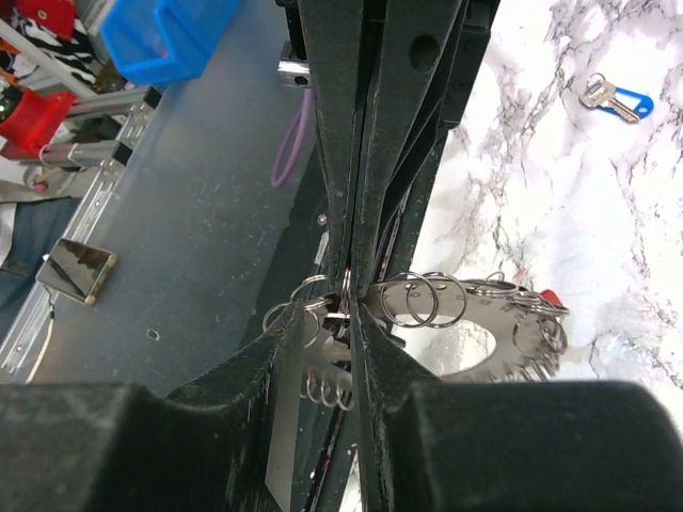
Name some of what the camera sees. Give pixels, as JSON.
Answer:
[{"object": "keyring", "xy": [427, 302]}]

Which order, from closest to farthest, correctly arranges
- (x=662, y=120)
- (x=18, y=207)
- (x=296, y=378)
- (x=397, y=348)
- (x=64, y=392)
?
(x=64, y=392) < (x=397, y=348) < (x=296, y=378) < (x=662, y=120) < (x=18, y=207)

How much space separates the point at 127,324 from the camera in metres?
0.516

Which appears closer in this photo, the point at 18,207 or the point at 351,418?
the point at 351,418

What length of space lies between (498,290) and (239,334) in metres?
0.322

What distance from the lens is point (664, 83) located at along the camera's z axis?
33.1 cm

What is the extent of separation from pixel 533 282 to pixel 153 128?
640mm

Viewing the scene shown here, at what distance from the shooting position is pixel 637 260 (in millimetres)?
289

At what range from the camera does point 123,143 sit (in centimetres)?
68.6

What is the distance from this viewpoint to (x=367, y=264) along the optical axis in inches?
5.57

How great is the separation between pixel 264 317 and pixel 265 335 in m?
0.312

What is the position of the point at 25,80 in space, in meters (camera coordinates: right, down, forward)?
(-1.364, -0.760, 1.770)

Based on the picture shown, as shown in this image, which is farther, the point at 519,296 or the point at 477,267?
the point at 477,267

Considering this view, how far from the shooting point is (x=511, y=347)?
0.167 m

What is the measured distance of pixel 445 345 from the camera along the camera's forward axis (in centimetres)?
32.8

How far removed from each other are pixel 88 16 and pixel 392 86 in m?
2.072

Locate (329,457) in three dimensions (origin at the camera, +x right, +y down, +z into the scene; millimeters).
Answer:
(-12, 161, 338)

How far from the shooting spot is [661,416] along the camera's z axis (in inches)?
1.28
